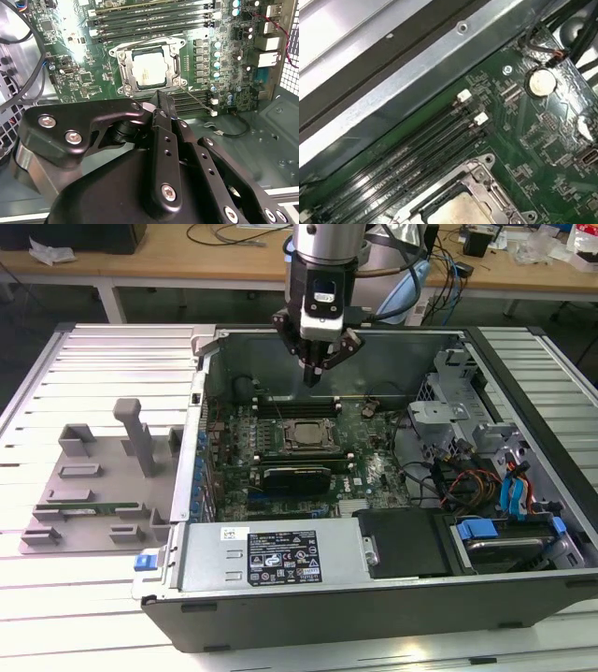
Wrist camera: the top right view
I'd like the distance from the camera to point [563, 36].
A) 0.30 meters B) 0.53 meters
A
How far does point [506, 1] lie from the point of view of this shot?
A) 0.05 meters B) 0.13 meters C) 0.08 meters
B
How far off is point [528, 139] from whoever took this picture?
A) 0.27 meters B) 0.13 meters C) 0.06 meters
A
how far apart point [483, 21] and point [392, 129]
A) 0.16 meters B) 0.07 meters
A
